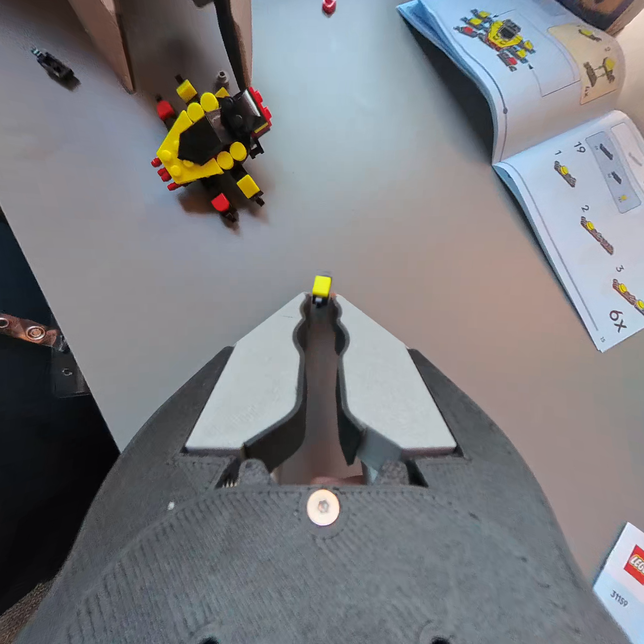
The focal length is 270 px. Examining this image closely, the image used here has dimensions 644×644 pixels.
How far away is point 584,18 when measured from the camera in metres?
0.18

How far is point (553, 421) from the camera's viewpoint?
157 mm

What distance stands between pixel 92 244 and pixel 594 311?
0.30m

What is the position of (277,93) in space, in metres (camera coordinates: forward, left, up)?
(0.168, 0.028, 0.142)

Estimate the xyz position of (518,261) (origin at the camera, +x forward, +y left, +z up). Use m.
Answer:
(0.168, -0.122, 0.037)

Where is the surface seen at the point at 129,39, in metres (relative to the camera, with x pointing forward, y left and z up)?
(0.164, 0.116, 0.171)

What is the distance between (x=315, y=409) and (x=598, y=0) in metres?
0.32

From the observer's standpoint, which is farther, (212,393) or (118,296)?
(118,296)

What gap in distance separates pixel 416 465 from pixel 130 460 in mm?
64

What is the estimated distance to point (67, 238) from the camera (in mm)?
147

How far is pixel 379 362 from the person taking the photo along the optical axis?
0.09 m

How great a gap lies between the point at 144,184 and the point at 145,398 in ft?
0.39

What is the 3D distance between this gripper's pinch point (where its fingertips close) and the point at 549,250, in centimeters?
14.4

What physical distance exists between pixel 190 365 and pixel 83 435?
5.57 inches

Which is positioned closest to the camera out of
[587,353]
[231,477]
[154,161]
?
[231,477]

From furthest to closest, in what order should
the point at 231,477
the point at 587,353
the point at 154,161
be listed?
the point at 587,353, the point at 154,161, the point at 231,477

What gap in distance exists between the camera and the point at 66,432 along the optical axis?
19.5cm

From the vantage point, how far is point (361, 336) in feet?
0.33

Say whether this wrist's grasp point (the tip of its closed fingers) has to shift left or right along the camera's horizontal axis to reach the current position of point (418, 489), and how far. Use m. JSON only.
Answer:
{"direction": "right", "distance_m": 0.019}

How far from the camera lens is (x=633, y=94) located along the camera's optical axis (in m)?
0.19

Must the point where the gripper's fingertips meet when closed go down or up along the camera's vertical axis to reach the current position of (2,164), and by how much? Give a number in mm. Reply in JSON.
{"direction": "up", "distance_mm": 73}

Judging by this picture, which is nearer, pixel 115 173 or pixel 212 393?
pixel 212 393

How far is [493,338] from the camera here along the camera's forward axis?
0.16 m

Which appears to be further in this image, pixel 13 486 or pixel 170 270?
pixel 13 486

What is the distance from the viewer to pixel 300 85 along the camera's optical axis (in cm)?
17.0

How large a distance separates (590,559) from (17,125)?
1.313ft

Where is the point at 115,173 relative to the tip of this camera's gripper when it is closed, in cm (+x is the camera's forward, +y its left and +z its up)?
(0.1, 11.7, 7.0)
